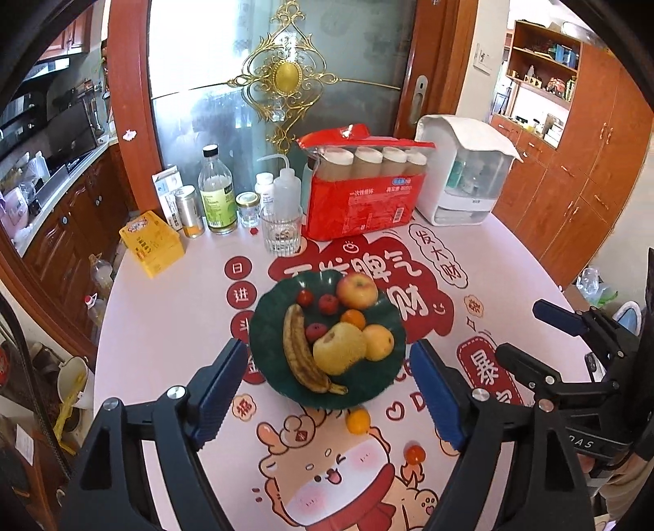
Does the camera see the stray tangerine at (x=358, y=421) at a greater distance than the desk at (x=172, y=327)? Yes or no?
No.
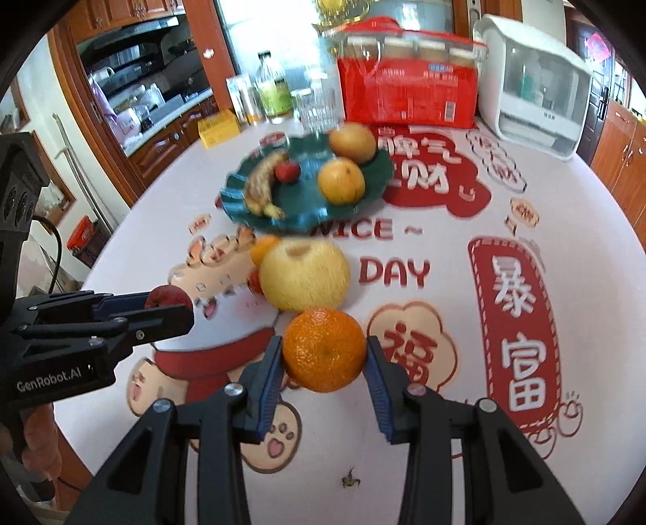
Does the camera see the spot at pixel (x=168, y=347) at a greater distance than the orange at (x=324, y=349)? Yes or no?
Yes.
